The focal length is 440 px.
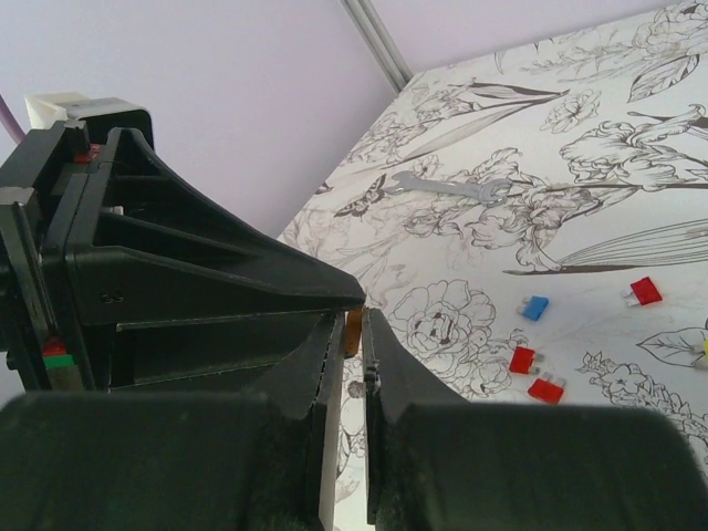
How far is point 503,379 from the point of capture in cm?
29.8

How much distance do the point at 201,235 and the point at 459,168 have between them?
0.398 metres

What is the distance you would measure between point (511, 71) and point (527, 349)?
0.426 meters

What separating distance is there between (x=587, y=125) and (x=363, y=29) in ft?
1.532

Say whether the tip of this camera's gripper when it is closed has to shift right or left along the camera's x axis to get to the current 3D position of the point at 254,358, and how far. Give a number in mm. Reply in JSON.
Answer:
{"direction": "left", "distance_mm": 27}

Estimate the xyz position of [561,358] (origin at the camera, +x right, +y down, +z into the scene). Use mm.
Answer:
(134, 60, 283)

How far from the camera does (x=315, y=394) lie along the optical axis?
77 mm

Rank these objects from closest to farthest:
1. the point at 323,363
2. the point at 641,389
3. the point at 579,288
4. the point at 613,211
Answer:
1. the point at 323,363
2. the point at 641,389
3. the point at 579,288
4. the point at 613,211

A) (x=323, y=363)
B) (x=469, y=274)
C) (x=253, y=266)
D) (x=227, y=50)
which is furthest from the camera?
(x=227, y=50)

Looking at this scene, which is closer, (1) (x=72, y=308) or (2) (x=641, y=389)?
(1) (x=72, y=308)

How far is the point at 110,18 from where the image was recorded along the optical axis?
540 mm

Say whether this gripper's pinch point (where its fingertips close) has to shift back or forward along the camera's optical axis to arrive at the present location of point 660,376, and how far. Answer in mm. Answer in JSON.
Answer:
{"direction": "forward", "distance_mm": 94}

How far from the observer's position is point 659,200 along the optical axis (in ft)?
1.037

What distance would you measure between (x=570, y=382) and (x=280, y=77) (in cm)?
60.2

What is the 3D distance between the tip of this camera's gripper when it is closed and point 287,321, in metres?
0.019

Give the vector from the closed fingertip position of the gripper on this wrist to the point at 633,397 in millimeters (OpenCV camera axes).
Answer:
(162, 56, 95)

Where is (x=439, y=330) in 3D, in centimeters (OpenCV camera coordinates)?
(6.8, 5.2, 36.0)

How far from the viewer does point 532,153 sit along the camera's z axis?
17.25 inches

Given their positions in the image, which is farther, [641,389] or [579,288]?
[579,288]

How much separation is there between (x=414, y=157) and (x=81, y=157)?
46.1cm

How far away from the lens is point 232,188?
2.168 ft

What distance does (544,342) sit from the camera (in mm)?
298

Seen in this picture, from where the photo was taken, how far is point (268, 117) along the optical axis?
67.4cm

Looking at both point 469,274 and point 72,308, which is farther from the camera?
point 469,274

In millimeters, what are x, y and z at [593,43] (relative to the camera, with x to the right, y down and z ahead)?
(273, -260, 497)

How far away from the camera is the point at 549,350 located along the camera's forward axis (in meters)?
0.292

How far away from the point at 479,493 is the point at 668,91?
18.57 inches
